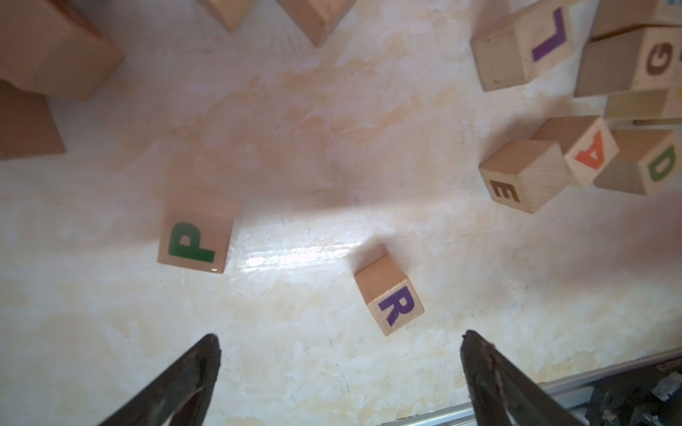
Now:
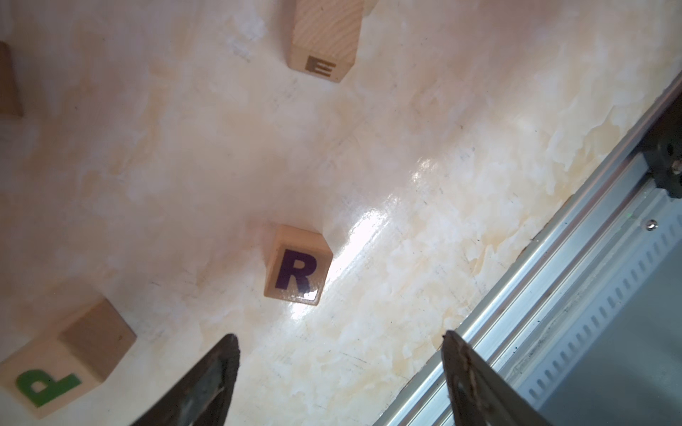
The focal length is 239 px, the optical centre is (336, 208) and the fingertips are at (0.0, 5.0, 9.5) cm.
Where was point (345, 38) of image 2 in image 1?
[541, 197]
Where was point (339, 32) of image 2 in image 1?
[542, 191]
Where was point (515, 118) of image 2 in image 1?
[555, 307]
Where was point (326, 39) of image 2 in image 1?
[533, 189]
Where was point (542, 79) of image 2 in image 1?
[584, 298]
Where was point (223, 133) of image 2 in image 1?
[411, 169]
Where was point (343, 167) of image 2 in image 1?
[452, 252]
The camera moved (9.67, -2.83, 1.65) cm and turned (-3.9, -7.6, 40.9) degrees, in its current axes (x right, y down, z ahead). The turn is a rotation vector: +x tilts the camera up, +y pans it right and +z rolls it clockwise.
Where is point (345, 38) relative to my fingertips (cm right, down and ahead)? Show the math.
In image 1: (541, 197)
Lens distortion: small
Without the rotation = (541, 197) rotated by (3.9, 7.6, -40.9) degrees = (532, 15)
Disparity in x = 532 - 345 = 187 px
Pixels from centre = 532 - 336 = 196 px
Depth = (focal length * move right - pixels from centre * move ahead) / disparity = (239 * 9.67 - 196 * 1.65) / 187 = (2311.13 - 323.4) / 187 = 1987.73 / 187 = 10.6 cm
Right of the camera ~ 0.4 cm
Down from the camera ~ -7.1 cm
Offset = (right, down, depth) - fingertips = (0.4, -7.1, 10.6) - (0.0, 5.0, 9.5) = (0.4, -12.1, 1.1) cm
Between the fingers? no
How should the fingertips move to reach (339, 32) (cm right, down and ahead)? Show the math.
In image 1: (542, 191)
Lens distortion: small
Without the rotation = (542, 191) rotated by (3.9, 7.6, -40.9) degrees = (529, 9)
Disparity in x = 529 - 339 = 190 px
Pixels from centre = 529 - 336 = 193 px
Depth = (focal length * move right - pixels from centre * move ahead) / disparity = (239 * 9.67 - 193 * 1.65) / 190 = (2311.13 - 318.45) / 190 = 1992.68 / 190 = 10.5 cm
Right of the camera ~ 0.2 cm
Down from the camera ~ -7.3 cm
Offset = (right, down, depth) - fingertips = (0.2, -7.3, 10.5) - (0.0, 5.0, 9.5) = (0.2, -12.3, 1.0) cm
Between the fingers? no
